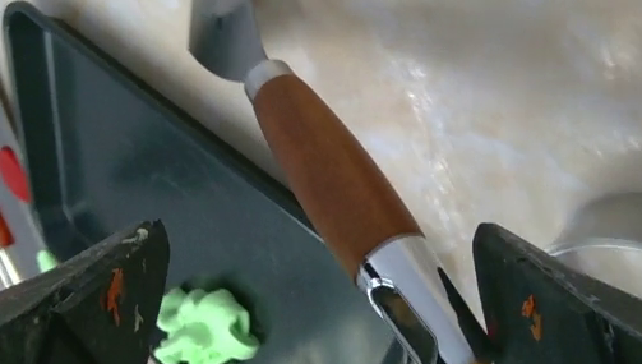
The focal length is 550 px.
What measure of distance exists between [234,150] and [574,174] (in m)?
0.175

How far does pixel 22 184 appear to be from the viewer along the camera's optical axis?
0.535 m

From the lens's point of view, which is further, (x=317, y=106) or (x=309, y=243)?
(x=309, y=243)

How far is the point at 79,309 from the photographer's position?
99 mm

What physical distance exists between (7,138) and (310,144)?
1.527 feet

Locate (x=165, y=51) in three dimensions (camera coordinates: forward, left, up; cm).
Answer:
(30.7, 8.7, 7.3)

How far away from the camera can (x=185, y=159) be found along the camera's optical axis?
0.338m

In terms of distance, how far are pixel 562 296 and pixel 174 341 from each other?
34.0cm

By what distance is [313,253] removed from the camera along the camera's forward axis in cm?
29.7

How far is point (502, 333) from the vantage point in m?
0.123

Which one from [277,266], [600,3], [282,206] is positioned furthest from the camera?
[277,266]

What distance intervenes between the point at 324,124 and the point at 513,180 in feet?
0.273

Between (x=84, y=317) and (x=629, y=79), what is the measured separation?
0.160 metres

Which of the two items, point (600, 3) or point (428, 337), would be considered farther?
point (600, 3)

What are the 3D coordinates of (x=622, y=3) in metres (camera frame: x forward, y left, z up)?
(0.156, -0.088, 0.052)

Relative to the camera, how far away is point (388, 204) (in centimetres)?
14.2

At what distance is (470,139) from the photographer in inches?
8.17

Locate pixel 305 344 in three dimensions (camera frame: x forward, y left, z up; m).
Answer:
(0.339, 0.009, -0.098)

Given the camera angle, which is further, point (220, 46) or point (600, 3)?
point (220, 46)

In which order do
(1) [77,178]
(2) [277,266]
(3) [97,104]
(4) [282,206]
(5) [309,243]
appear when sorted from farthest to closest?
(1) [77,178], (3) [97,104], (2) [277,266], (5) [309,243], (4) [282,206]

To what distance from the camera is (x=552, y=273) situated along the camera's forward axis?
0.103 m

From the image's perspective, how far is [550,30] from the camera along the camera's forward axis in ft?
0.563

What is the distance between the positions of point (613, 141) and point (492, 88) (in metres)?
0.043
